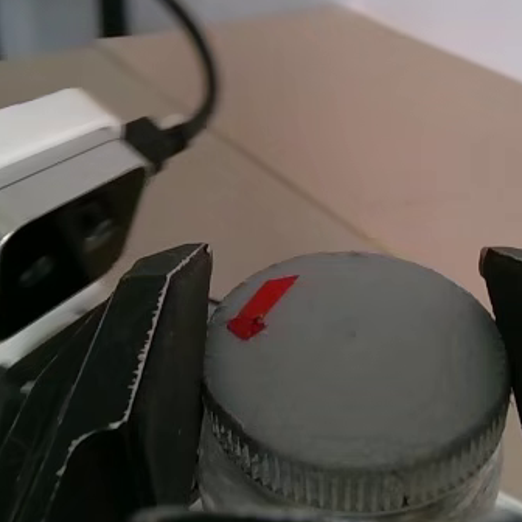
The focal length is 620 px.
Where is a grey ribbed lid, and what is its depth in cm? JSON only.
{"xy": [354, 376], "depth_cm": 8.5}
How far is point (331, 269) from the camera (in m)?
0.107
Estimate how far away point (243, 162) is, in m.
0.478
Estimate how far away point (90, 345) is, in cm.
6.9
